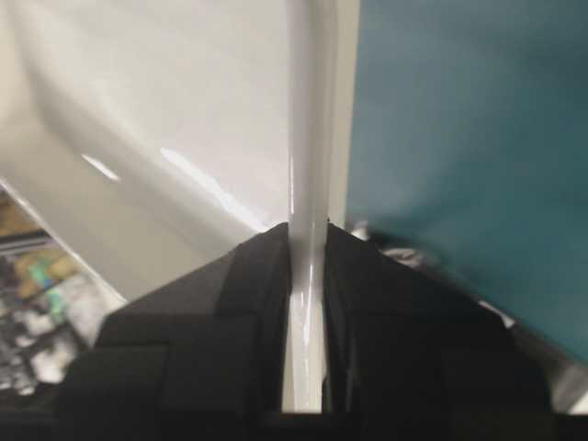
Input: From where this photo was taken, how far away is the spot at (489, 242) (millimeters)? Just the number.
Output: 479
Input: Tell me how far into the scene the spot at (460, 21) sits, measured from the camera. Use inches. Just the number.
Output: 16.0
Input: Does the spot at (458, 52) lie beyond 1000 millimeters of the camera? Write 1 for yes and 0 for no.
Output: 0
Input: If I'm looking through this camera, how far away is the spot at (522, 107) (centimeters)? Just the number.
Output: 40.0
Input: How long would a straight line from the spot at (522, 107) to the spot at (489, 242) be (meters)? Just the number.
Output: 0.121
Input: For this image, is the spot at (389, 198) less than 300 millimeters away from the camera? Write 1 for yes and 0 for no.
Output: 0
